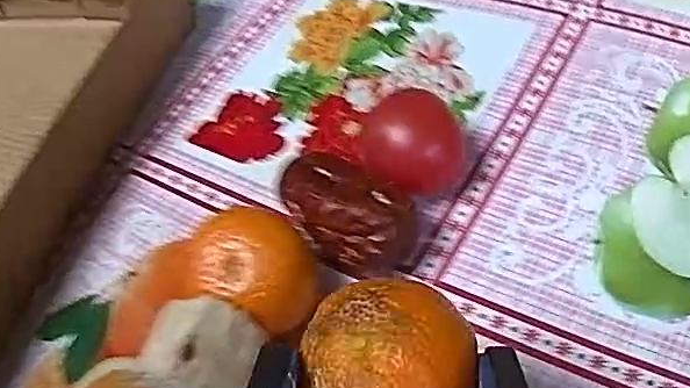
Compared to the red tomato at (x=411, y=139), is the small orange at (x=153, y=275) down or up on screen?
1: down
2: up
1: down
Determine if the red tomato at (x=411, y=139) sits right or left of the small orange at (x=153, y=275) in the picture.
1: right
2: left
1: right
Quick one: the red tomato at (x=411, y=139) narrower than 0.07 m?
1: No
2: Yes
2: Yes
